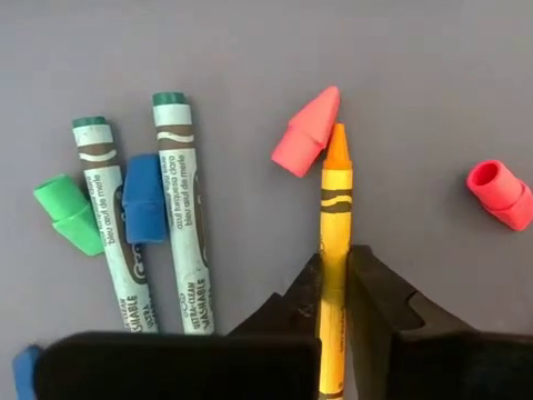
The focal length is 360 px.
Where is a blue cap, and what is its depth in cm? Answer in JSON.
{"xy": [144, 207], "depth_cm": 9.0}
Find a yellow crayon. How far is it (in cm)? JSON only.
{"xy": [338, 172], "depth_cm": 9.0}
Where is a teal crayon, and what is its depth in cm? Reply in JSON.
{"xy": [172, 109], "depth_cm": 8.6}
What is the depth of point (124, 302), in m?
0.095
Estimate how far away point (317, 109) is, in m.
0.090
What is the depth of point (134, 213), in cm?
9.0
